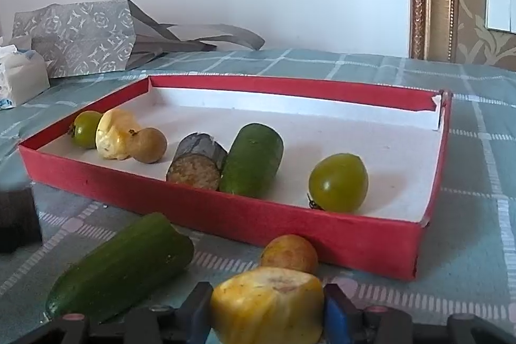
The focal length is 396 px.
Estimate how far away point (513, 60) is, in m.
0.559
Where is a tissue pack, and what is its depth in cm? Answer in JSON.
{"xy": [5, 83], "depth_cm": 49.3}
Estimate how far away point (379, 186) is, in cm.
25.1
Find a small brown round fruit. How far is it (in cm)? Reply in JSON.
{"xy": [289, 254], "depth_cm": 17.4}
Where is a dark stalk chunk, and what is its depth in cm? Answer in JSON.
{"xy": [195, 166], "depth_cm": 23.8}
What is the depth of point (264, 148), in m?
0.251
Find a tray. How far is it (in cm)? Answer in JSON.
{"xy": [237, 216], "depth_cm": 20.1}
